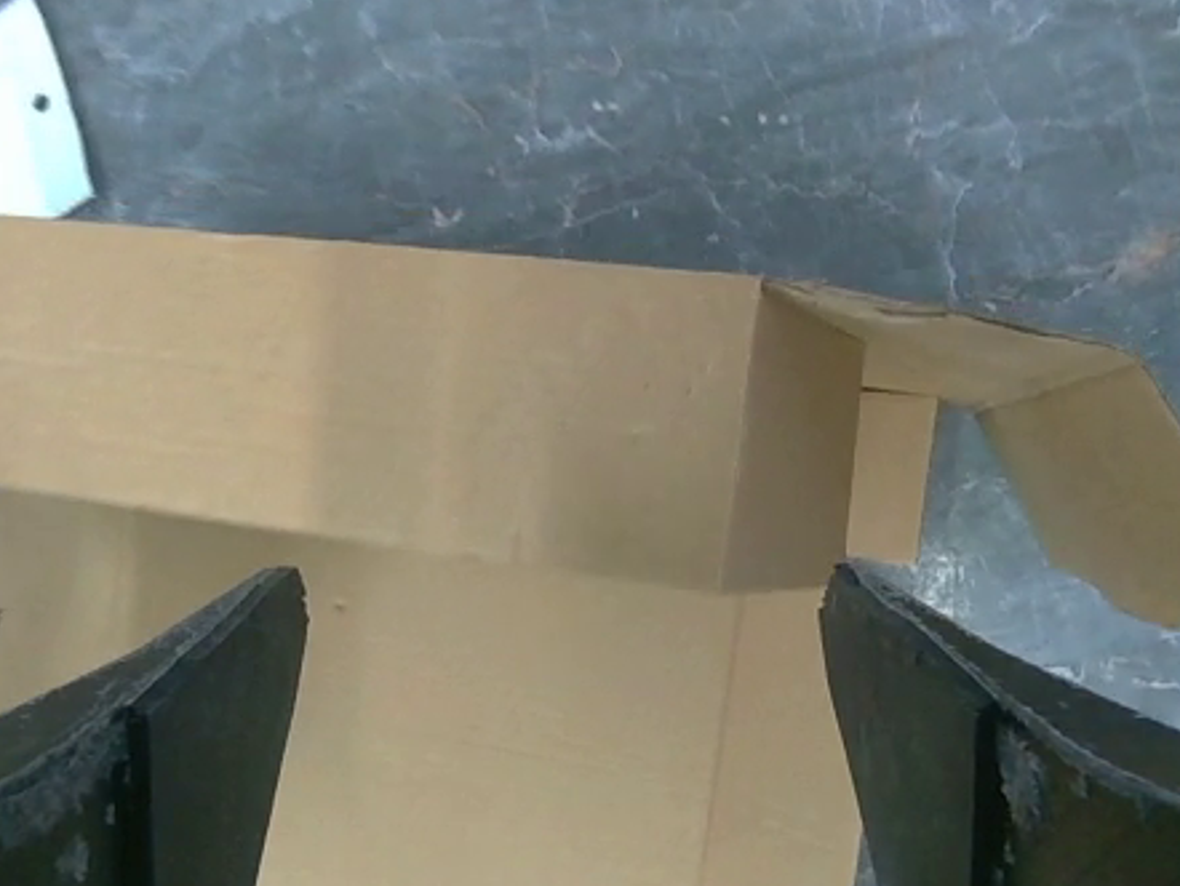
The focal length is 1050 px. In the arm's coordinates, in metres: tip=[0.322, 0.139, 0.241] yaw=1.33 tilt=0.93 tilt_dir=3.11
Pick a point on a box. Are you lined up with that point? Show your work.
Box: at (564, 489)
Going straight down, the gripper lands at: (627, 565)
Error right in the picture ≈ -0.012 m
Error up in the picture ≈ 0.015 m
Picture right, in the arm's axes = (cos(yaw), sin(yaw)) = (cos(1.33), sin(1.33)) = (0.238, 0.971)
Picture up, in the arm's axes = (-sin(yaw), cos(yaw)) = (-0.971, 0.238)
Move = error right * picture right + error up * picture up = -0.012 * (0.238, 0.971) + 0.015 * (-0.971, 0.238) = (-0.017, -0.008) m
Target = tip + move = (0.322, 0.139) + (-0.017, -0.008) = (0.305, 0.131) m
Distance to move = sqrt((-0.017)^2 + (-0.008)^2) = 0.019 m
Lined up (within 0.02 m)? 0.019 < 0.02, so yes
